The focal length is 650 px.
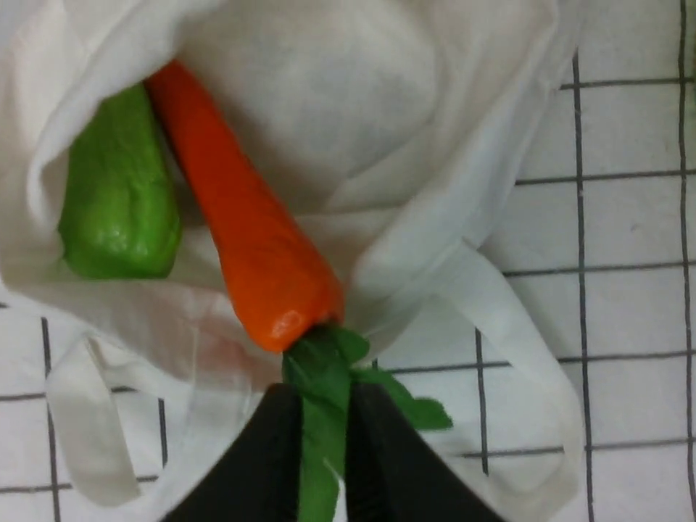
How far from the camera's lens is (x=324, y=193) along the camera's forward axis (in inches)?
11.30

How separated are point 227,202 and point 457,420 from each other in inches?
5.97

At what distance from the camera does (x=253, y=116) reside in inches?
11.29

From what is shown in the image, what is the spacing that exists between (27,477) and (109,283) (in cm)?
13.7

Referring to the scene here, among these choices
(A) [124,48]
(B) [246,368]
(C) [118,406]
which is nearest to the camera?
(A) [124,48]

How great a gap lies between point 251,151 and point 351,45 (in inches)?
2.53

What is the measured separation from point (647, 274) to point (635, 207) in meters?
0.031

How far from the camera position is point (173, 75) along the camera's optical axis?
0.843 ft

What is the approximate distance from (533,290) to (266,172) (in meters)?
0.132

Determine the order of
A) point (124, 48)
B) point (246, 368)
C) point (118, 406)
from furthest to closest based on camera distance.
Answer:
1. point (118, 406)
2. point (246, 368)
3. point (124, 48)

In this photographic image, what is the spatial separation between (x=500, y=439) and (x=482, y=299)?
0.067 meters

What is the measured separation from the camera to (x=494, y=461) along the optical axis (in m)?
0.301

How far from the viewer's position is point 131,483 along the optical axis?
9.23 inches

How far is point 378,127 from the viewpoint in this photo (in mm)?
290

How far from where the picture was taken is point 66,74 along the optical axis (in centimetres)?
17.9

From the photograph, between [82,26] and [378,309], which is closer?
[82,26]

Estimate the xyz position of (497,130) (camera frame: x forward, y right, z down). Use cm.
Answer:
(22.0, 4.9, -4.3)

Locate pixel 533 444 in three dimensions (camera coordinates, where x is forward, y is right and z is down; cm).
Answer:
(30.4, 8.4, 8.4)

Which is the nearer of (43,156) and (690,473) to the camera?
(43,156)

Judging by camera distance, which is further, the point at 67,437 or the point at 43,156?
the point at 67,437

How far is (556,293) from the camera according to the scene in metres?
0.304

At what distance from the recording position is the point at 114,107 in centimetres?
23.1

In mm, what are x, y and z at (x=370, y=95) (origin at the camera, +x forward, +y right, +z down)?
(291, 10, -73)
